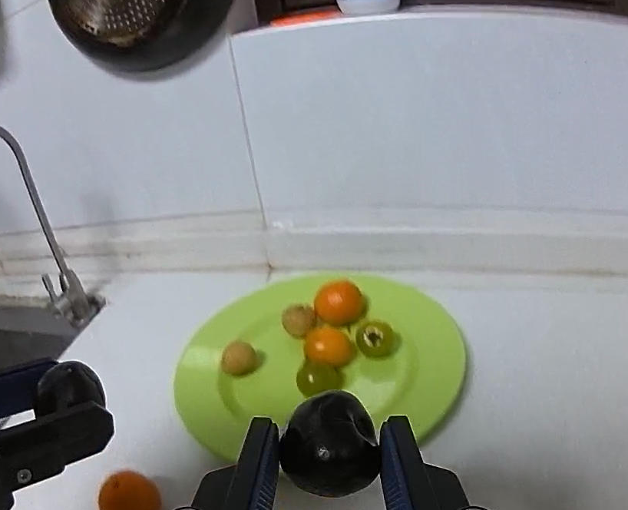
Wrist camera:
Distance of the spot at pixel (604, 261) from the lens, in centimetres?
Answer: 40.3 cm
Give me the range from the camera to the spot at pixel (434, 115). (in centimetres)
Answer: 40.0 cm
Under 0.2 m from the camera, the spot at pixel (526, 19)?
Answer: nope
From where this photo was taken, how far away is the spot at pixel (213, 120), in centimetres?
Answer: 45.4 cm
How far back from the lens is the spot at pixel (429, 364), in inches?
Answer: 12.7 in
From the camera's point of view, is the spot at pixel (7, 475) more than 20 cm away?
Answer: nope
